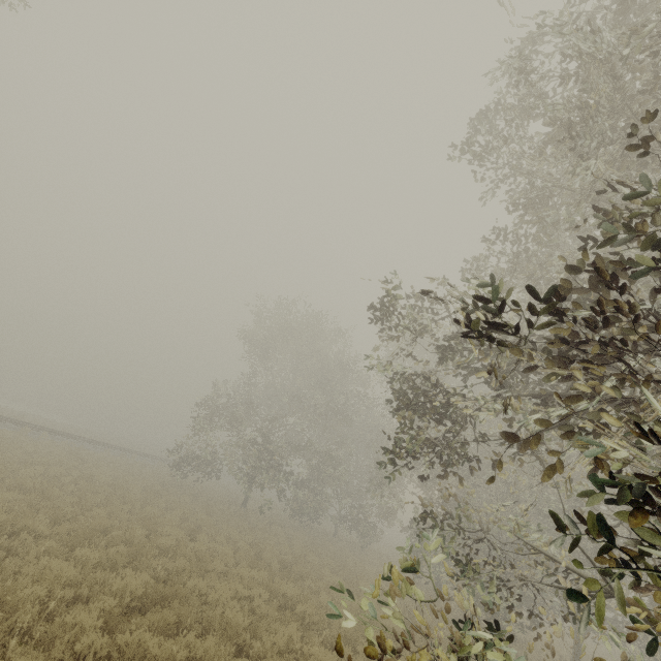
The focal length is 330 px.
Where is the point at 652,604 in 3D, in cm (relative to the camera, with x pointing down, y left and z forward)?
(1012, -1187, 1220)

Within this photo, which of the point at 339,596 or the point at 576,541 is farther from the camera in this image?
the point at 339,596

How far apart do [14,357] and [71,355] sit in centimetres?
1770

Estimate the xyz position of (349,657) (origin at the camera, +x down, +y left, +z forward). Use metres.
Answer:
(2.05, -0.12, 2.07)

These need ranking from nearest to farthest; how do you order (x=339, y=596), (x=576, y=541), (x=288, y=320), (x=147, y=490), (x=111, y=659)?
(x=576, y=541), (x=111, y=659), (x=339, y=596), (x=147, y=490), (x=288, y=320)

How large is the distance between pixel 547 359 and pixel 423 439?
3974mm

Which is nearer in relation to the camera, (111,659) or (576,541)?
(576,541)

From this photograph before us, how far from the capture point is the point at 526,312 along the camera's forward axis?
33.9 ft

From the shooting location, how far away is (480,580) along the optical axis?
5.99 metres

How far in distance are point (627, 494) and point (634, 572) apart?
794mm

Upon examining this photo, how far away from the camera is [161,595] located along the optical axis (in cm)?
735

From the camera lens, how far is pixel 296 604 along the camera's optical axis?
10188 mm

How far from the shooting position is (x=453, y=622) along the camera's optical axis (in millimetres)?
3701

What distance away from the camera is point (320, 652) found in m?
7.14

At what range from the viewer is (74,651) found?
495 centimetres

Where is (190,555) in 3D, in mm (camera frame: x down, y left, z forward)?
(7439, 4635, 10945)

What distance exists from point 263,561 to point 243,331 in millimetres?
18024

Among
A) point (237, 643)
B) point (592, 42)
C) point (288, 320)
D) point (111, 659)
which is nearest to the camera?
point (592, 42)

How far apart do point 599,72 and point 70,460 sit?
1042 inches

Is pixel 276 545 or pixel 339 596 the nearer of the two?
pixel 339 596

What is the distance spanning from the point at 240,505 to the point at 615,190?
1113 inches

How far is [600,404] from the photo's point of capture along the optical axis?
528cm
